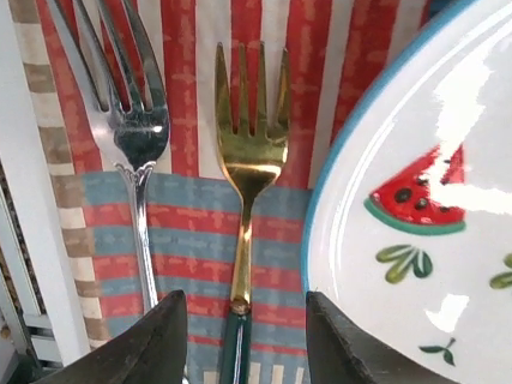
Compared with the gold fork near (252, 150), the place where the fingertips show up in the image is lower.
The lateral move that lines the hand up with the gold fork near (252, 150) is 0.3 cm right.
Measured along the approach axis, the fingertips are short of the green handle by 1.8 cm.
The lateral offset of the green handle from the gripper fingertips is 0.5 cm left.
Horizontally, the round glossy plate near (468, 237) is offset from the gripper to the right.
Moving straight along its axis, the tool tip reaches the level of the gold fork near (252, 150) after 4.1 cm.
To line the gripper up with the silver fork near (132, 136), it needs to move 3.8 cm left.
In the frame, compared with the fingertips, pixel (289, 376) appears lower.
